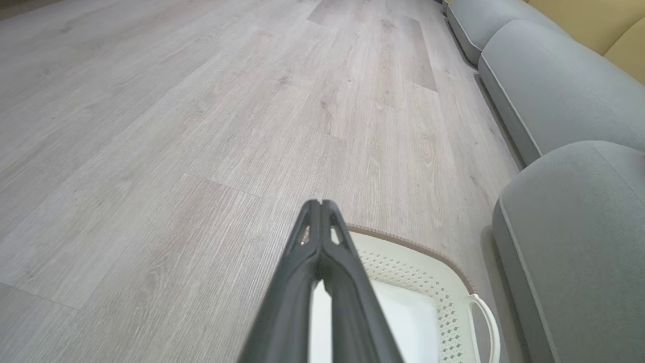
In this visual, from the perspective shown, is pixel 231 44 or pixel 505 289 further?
pixel 231 44

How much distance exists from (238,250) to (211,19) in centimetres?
111.0

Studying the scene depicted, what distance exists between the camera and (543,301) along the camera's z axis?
1.612 feet

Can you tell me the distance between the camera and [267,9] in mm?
1430

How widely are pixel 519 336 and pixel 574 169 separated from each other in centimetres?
37.0

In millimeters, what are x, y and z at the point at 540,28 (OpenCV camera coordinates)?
(1082, -757, 1294)

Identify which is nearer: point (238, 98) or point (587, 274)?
point (587, 274)

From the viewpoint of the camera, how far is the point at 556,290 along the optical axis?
0.47m

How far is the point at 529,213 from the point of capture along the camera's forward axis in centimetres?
58.2

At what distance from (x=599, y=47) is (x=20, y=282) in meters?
2.51

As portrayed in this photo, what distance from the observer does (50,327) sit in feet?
1.30

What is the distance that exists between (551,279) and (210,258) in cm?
63.0

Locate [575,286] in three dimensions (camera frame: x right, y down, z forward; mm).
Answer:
(424, 178, 446)

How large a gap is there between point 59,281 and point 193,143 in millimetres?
381

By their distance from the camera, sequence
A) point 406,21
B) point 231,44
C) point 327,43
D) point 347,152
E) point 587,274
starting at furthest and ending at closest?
1. point 406,21
2. point 327,43
3. point 231,44
4. point 347,152
5. point 587,274

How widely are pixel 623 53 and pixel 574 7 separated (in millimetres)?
642

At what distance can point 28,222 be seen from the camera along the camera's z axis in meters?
0.48

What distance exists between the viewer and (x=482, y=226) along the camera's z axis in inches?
30.85

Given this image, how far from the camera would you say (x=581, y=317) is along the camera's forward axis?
0.42m

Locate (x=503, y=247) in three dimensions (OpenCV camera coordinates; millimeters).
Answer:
(426, 155, 642)

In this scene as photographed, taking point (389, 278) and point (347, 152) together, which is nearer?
point (389, 278)

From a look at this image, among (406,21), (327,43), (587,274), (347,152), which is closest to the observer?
(587,274)

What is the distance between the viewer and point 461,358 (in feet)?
1.35
